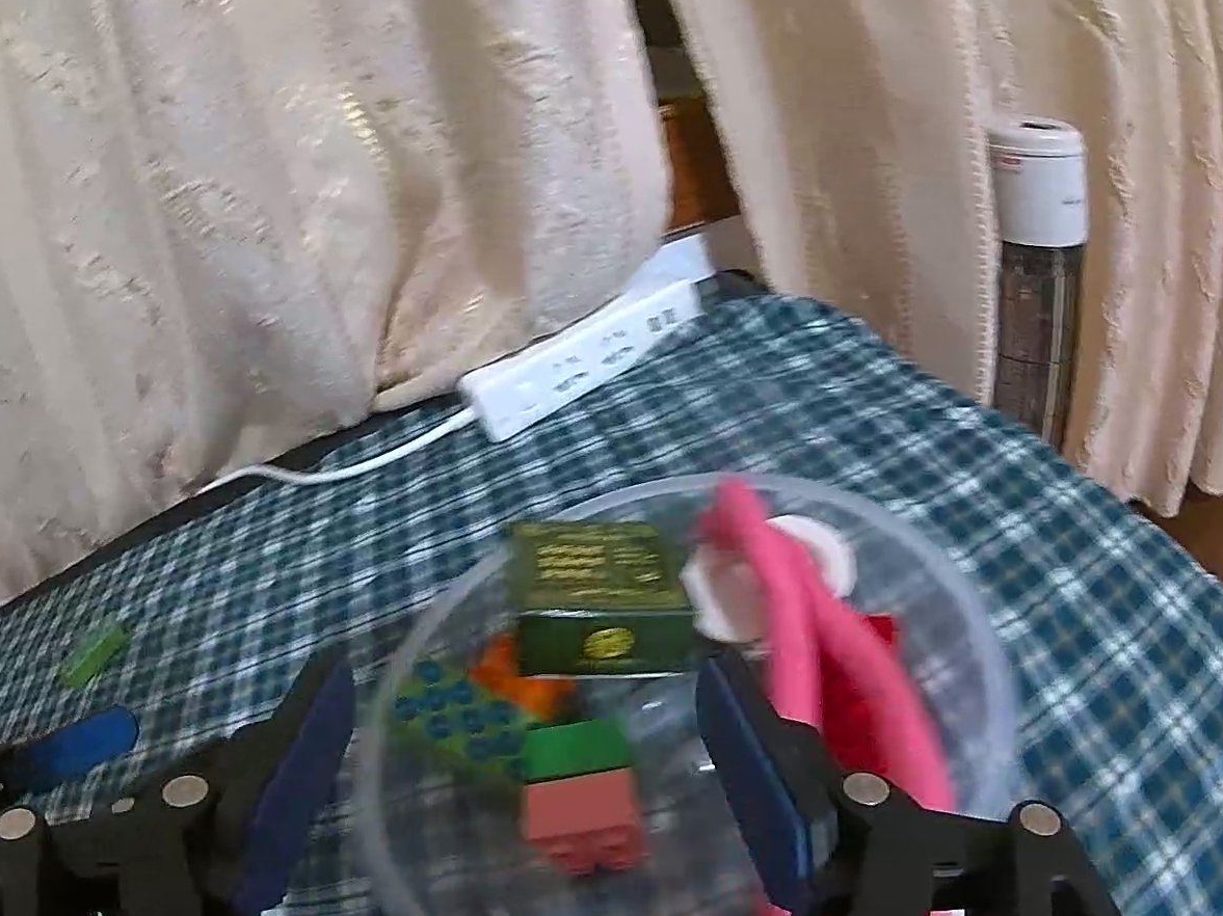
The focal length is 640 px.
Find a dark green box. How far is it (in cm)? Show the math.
Location: (597, 595)
Edge pixels: (512, 599), (687, 599)
Apparent size = 687 - 512 = 175 px
Real size ≈ 6.2 cm
Depth = focal length × real size / apparent size = 640 × 6.2 / 175 = 22.7 cm
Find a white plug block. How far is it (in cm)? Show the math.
Location: (511, 394)
Edge pixels: (570, 326), (600, 384)
Apparent size = √((600 - 570)² + (384 - 326)²) = 65 px
Real size ≈ 4.7 cm
Depth = focal length × real size / apparent size = 640 × 4.7 / 65 = 46.3 cm
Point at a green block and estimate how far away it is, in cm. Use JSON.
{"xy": [557, 750], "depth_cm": 19.2}
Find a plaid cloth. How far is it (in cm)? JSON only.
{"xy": [1071, 567], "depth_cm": 19.3}
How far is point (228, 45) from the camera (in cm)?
29.9
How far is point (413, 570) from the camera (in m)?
0.352
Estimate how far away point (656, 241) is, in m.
0.418
